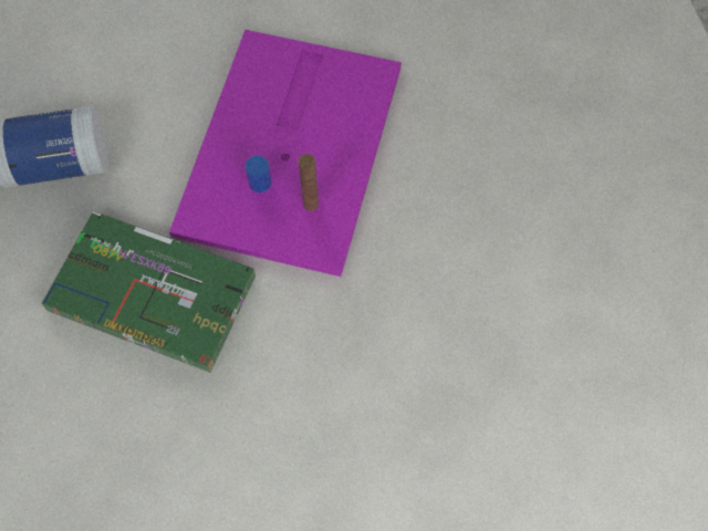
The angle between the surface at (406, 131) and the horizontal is 0°.
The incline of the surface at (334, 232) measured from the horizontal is 0°.
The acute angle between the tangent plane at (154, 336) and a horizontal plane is 0°.
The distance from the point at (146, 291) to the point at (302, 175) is 0.14 m.
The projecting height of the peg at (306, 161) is 0.06 m.
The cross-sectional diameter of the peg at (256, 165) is 0.02 m.
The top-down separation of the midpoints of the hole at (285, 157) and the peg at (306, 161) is 0.05 m.
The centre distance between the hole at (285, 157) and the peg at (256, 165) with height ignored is 0.03 m.
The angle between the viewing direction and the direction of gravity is 24°.
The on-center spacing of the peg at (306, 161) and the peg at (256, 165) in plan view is 0.04 m.
